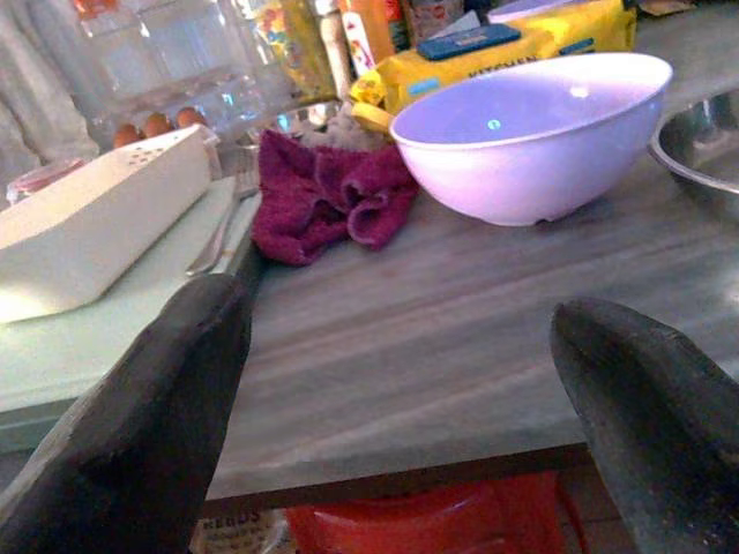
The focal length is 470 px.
Query: Which is the far one, the point at (209, 22) or the point at (306, 279)? Reply in plain English.
Result: Depth comparison of the point at (209, 22) and the point at (306, 279): the farther is the point at (209, 22).
Query: Please identify which of the point at (553, 331) and the point at (703, 114) is nearest the camera. Reply in plain English.
Result: Of the point at (553, 331) and the point at (703, 114), the lower depth value goes to the point at (553, 331).
Query: So how far is the point at (480, 237) from the point at (209, 22)? (Unit: millimeters) Reply in plain English.
Result: The segment joining the point at (480, 237) and the point at (209, 22) has a length of 616 millimetres.
Query: For this image, determine the depth of the point at (455, 242). (Unit: millimeters) Reply in plain English.
Result: The distance between the camera and the point at (455, 242) comes out to 274 millimetres.
Query: What distance is the point at (480, 237) from the camera at? (Unit: millimeters) Reply in plain English.
Result: The point at (480, 237) sits 272 millimetres from the camera.
Query: Report the depth value at the point at (338, 256). (Unit: millimeters) Reply in plain English.
Result: The distance from the camera to the point at (338, 256) is 300 millimetres.
Query: Can you estimate how far the point at (553, 331) is from the point at (703, 114)? (Unit: millimeters) Reply in plain English.
Result: A straight line from the point at (703, 114) to the point at (553, 331) would be 240 millimetres long.
